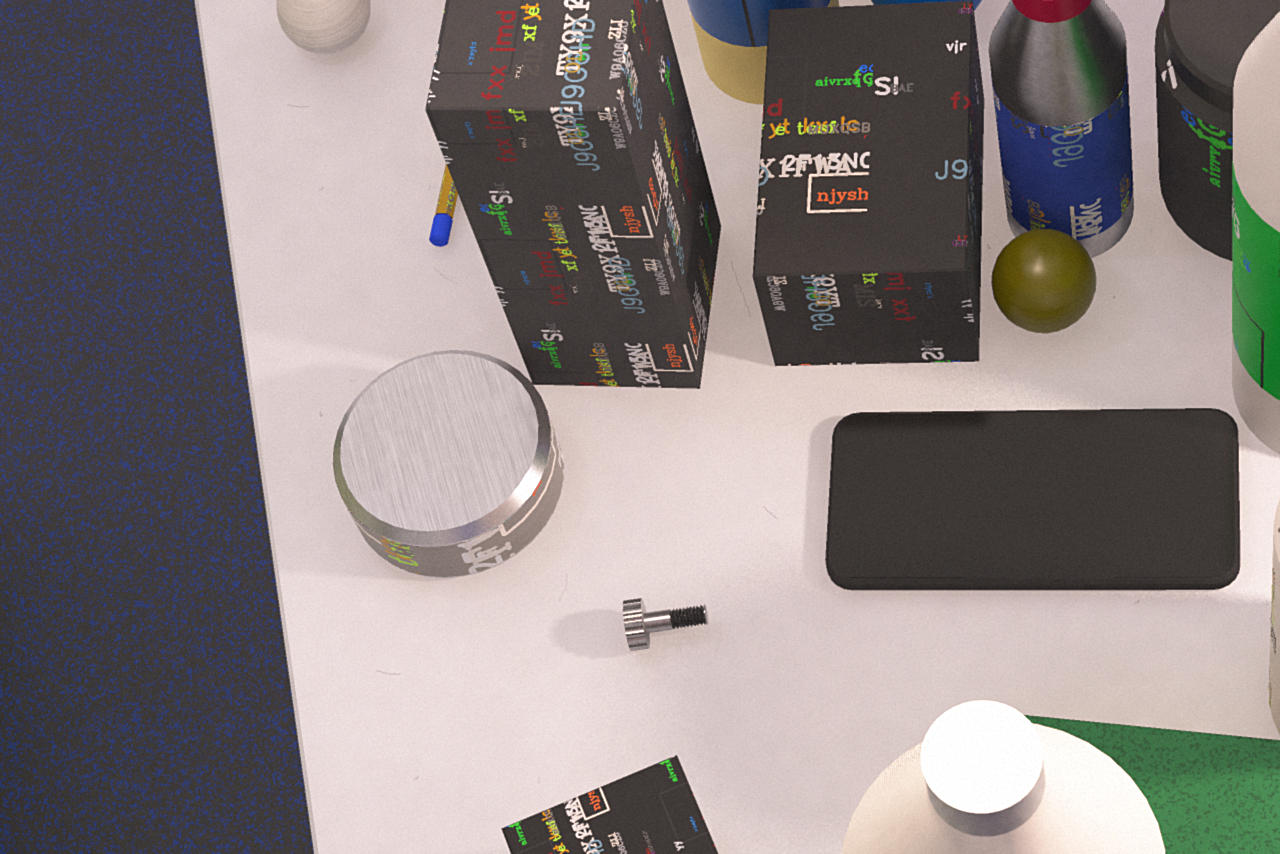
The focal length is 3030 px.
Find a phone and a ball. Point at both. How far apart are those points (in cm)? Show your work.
Phone: pixel (1034, 500), depth ≈ 112.3 cm
Ball: pixel (1043, 281), depth ≈ 113.6 cm
Gap in the image plane ≈ 8.2 cm
Depth gap = 113.6 - 112.3 = 1.3 cm
Distance = √(gap in the image plane² + depth gap²) = √(8.2² + 1.3²) = 8.3 cm
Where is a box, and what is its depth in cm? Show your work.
Pixel: (871, 185)
Edges: (758, 183), (982, 183)
Apparent span = 982 - 758 = 224 px
Actual span ≈ 8.8 cm
Distance from the camera = focal length × actual span / apparent span = 3030 × 8.8 / 224 = 119.0 cm
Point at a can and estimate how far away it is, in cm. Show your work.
Pixel: (449, 463)
Edges: (406, 360), (489, 568)
Apparent span = √((489 - 406)² + (568 - 360)²) = 224 px
Actual span ≈ 8.8 cm
Distance from the camera = focal length × actual span / apparent span = 3030 × 8.8 / 224 = 119.0 cm
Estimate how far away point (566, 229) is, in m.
1.089
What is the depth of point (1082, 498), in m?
1.121
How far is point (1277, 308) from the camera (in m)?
1.039
